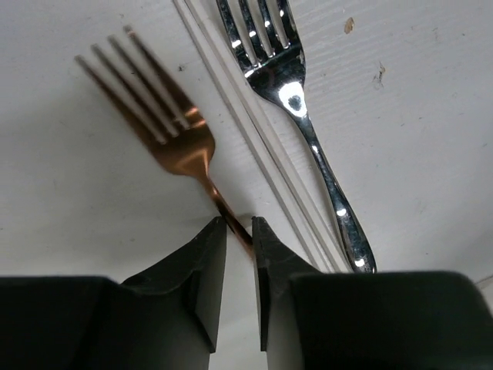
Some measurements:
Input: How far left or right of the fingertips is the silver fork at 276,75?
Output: 17 millimeters right
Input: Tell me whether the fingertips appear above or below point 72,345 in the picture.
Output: Above
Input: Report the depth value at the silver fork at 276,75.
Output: 123 millimeters
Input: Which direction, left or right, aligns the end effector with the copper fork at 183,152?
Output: Left
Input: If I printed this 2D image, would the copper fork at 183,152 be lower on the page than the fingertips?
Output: No
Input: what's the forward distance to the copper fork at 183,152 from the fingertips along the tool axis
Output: 11 millimeters
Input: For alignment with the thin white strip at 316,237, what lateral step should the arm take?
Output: 44 millimeters right
